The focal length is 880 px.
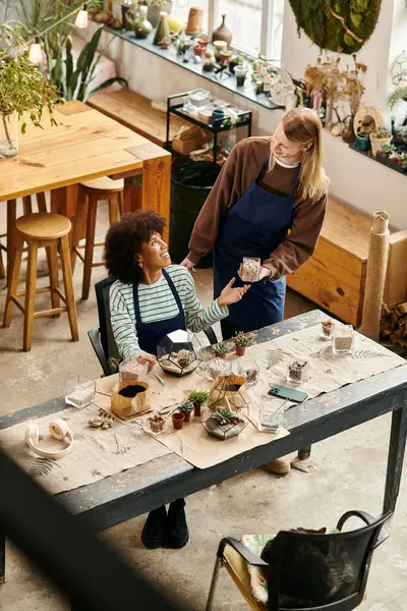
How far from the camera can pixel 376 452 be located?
14.0ft

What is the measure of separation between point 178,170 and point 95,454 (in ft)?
11.5

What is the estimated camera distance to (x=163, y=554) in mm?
3582

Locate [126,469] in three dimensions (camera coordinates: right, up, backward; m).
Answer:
(-0.25, -0.53, -2.87)

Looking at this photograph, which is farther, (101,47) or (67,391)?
(101,47)

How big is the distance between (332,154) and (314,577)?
3.72m

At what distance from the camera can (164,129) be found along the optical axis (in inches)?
263

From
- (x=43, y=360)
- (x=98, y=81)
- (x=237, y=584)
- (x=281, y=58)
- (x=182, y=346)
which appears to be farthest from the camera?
(x=98, y=81)

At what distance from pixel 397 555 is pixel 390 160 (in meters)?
2.57

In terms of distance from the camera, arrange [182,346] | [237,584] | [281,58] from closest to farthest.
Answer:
[237,584]
[182,346]
[281,58]

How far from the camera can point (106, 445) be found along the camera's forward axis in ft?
9.79

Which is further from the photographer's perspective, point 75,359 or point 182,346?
point 75,359

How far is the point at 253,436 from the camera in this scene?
10.1 ft

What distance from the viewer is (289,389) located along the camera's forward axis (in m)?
3.34

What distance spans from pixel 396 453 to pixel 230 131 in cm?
320

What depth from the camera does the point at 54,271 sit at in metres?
5.29

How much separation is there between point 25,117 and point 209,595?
132 inches

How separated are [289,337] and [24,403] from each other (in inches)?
63.6

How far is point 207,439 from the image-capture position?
3049mm

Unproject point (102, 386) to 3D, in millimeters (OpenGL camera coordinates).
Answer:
(-379, -303, -3312)

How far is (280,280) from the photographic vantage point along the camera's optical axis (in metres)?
4.03

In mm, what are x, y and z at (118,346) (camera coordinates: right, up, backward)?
(-331, -161, -3447)

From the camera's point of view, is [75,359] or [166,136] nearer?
[75,359]
